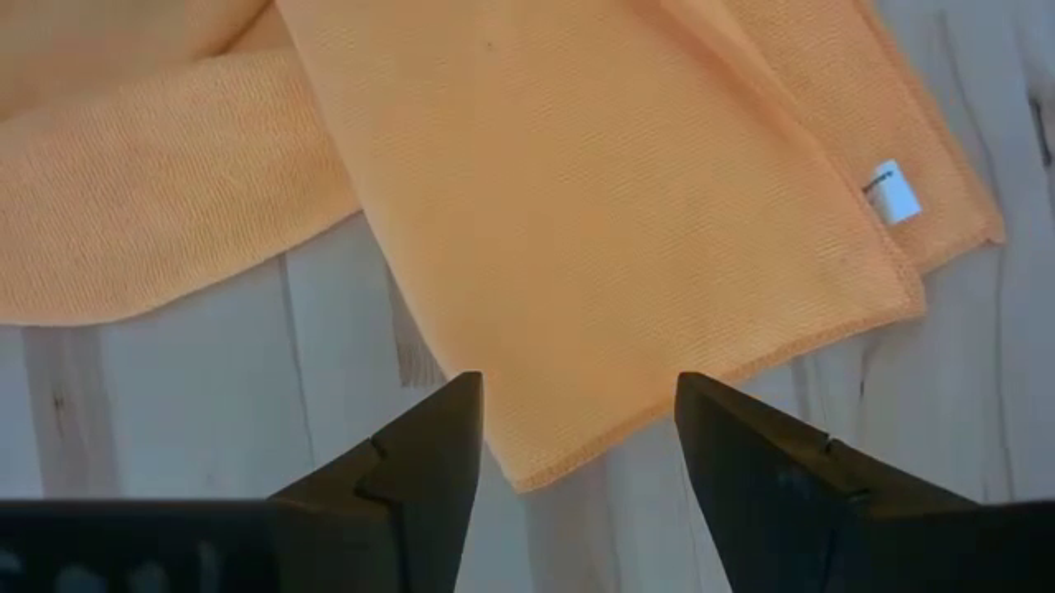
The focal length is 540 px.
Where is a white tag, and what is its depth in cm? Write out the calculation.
Position in the image: (887, 190)
Edge pixels: (877, 168), (903, 220)
Size in the image = √((903 - 877)² + (220 - 168)²) = 58 px
True size ≈ 2.1 cm
Distance = focal length × true size / size in the image = 540 × 2.1 / 58 = 19.6 cm
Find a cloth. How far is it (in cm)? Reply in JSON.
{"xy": [610, 154], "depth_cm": 18.9}
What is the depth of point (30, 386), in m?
0.245
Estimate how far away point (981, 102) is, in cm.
19.8
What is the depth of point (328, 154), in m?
0.203
